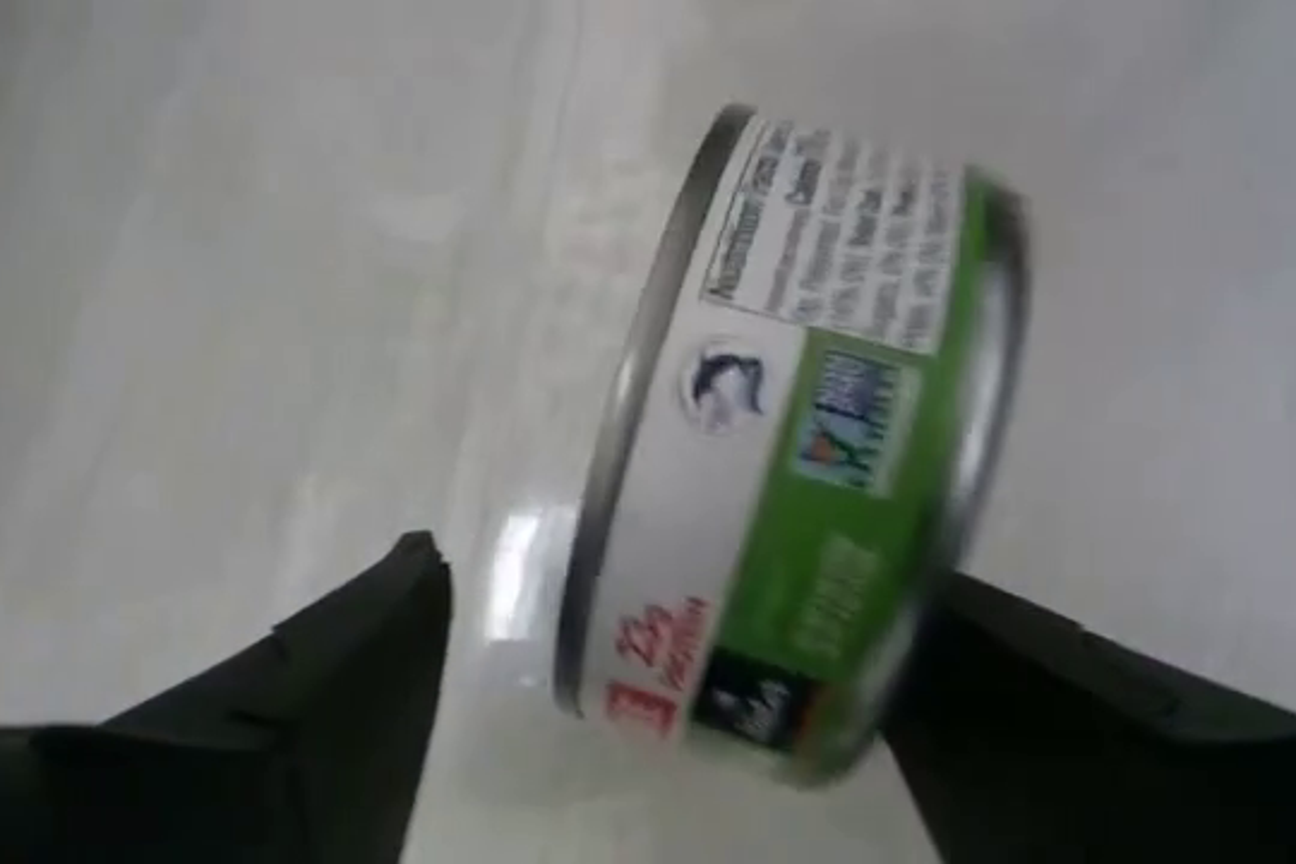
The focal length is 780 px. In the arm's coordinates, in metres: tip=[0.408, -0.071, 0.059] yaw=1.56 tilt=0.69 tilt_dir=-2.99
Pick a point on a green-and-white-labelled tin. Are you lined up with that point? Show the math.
Green-and-white-labelled tin: pixel (807, 457)
Going straight down, the gripper lands at: (645, 575)
Offset right in the picture: about 0.017 m
Offset up in the picture: about 0.003 m
Picture right, in the arm's axes = (cos(yaw), sin(yaw)) = (cos(1.56), sin(1.56)) = (0.011, 1.000)
Picture up, in the arm's axes = (-sin(yaw), cos(yaw)) = (-1.000, 0.011)
Move = offset right * picture right + offset up * picture up = 0.017 * (0.011, 1.000) + 0.003 * (-1.000, 0.011) = (-0.003, 0.017) m
Target = tip + move = (0.408, -0.071) + (-0.003, 0.017) = (0.405, -0.054) m
Distance to move = sqrt((-0.003)^2 + 0.017^2) = 0.017 m
Lined up (within 0.02 m)? 0.017 < 0.02, so yes
